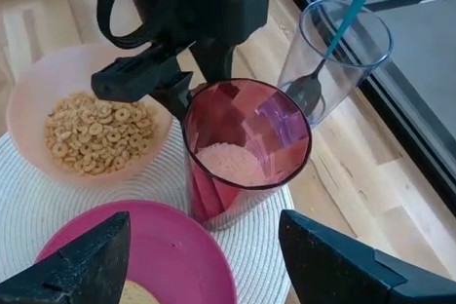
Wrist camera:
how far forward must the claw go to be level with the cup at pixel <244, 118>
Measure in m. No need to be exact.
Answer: 0.17
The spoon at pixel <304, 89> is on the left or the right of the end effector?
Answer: right
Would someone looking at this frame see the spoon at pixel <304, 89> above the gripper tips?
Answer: yes
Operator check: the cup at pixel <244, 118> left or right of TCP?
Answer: right
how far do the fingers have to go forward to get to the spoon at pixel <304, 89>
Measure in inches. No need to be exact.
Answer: 9
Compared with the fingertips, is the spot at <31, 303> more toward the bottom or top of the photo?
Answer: bottom
